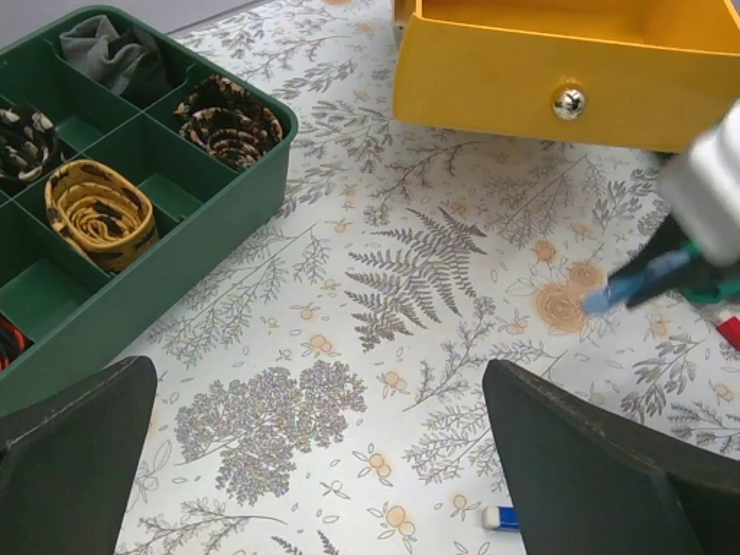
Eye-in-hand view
The gap from the gripper tips to the marker seen at (497, 518) is around 10.0 inches.
